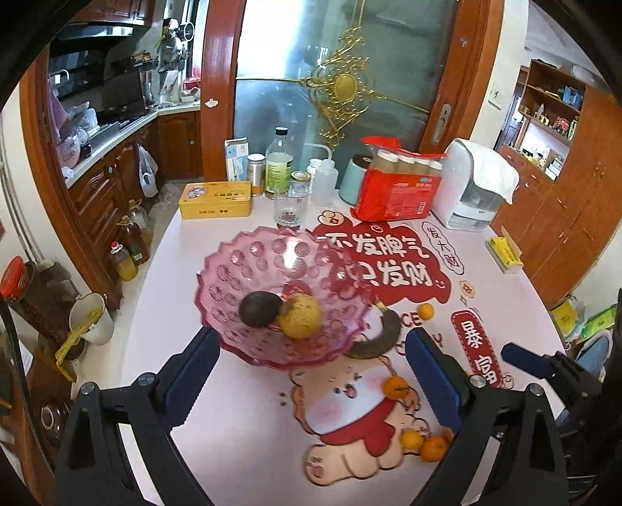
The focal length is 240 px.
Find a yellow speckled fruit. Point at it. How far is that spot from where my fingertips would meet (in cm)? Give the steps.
Where the fingertips would meet: pixel (309, 326), depth ≈ 13.1 cm
Yellow speckled fruit: pixel (301, 315), depth ≈ 33.7 cm
Forward = object depth - fingertip depth = 33.7 - 13.1 = 20.6 cm
Right of the fingertips ≈ -1.1 cm
Down from the fingertips ≈ 3.9 cm
Distance = √(forward² + right² + down²) = √(20.6² + (-1.1)² + 3.9²) = 21.0 cm
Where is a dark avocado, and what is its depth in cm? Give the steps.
Pixel: (258, 309)
Opposite edges: (240, 302), (277, 316)
Apparent size = √((277 - 240)² + (316 - 302)²) = 40 px
Real size ≈ 6.0 cm
Distance from the camera = focal length · real size / apparent size = 240 · 6.0 / 40 = 36.0 cm
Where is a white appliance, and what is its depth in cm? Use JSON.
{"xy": [474, 187], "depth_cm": 57.2}
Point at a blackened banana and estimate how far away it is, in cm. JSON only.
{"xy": [383, 334], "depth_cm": 37.9}
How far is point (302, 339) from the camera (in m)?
0.351
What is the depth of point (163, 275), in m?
0.418
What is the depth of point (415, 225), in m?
0.678
